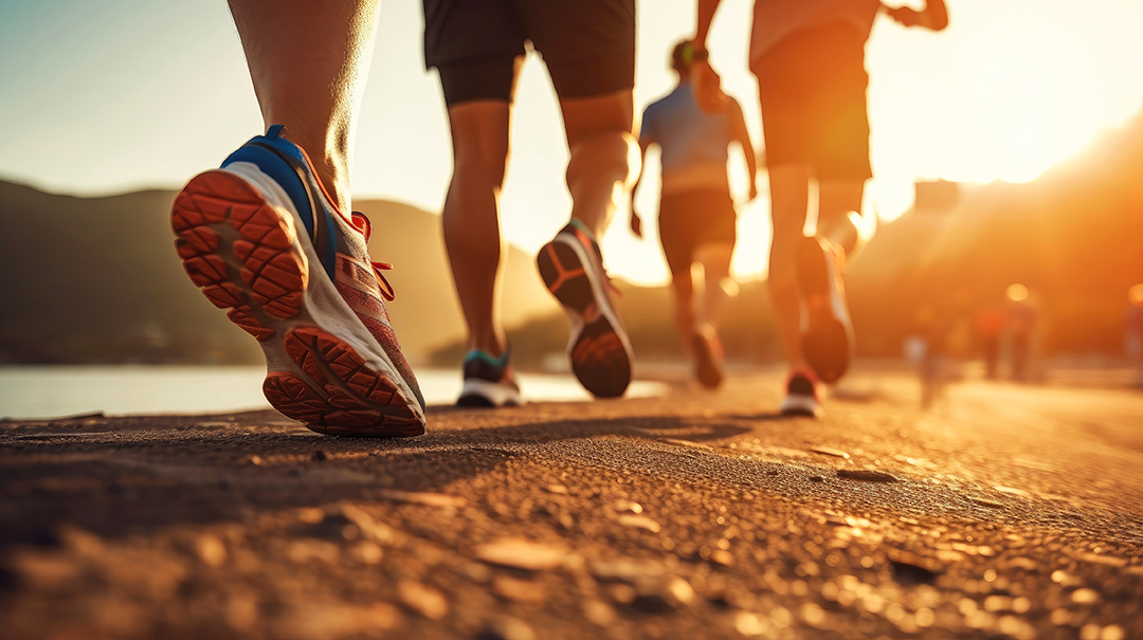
Estimate how far from the lens the black running shorts at pixel (x=816, y=102) is. Use meters. Answer in a sentence.
The camera sees the black running shorts at pixel (x=816, y=102) at a depth of 1.90 m.
What is the maximum extent of the black running shoe at pixel (x=586, y=310), in meters? Answer in a sentence.
The real-world length of the black running shoe at pixel (x=586, y=310) comes to approximately 0.27 m.
What's the camera's distance to the black running shoe at pixel (x=586, y=310), in meters? Answer in a sentence.
From the look of it, the black running shoe at pixel (x=586, y=310) is 1.23 m from the camera.
